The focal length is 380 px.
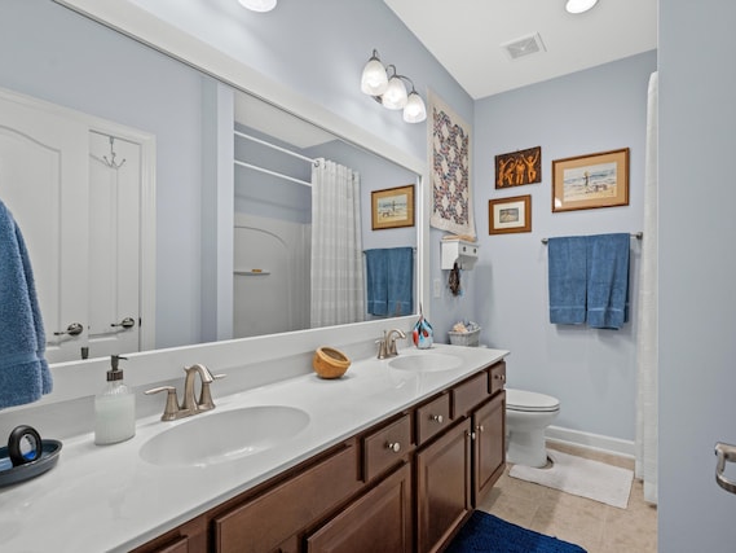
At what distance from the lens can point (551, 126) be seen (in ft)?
8.97

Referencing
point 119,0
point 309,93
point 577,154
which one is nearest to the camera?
point 119,0

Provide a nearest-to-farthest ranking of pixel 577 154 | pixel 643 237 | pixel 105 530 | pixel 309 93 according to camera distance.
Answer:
pixel 105 530
pixel 309 93
pixel 643 237
pixel 577 154

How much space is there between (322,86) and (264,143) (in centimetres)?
45

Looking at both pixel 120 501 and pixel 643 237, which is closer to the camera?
pixel 120 501

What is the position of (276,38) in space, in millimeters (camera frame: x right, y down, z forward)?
(-352, -920, 1486)

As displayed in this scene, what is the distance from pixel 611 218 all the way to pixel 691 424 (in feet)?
5.89

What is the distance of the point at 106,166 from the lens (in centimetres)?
105

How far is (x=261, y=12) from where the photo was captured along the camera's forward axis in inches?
54.8

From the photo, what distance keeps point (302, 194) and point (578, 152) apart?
2.11 metres

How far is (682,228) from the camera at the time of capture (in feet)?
3.54

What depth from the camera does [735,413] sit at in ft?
3.34

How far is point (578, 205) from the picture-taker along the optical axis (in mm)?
2602

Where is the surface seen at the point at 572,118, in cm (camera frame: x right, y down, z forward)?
(147, -113, 266)

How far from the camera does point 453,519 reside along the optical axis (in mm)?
1538

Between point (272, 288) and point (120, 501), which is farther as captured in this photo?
point (272, 288)

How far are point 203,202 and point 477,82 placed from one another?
7.85 feet

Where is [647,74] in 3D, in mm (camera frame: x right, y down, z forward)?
(1832, -1321, 2400)

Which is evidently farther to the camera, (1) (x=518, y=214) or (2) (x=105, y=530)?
(1) (x=518, y=214)

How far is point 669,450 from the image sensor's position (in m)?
1.12

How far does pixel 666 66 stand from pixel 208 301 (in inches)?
62.7

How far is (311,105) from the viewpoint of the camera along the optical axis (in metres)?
1.61

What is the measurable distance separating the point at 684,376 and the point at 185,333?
4.97ft
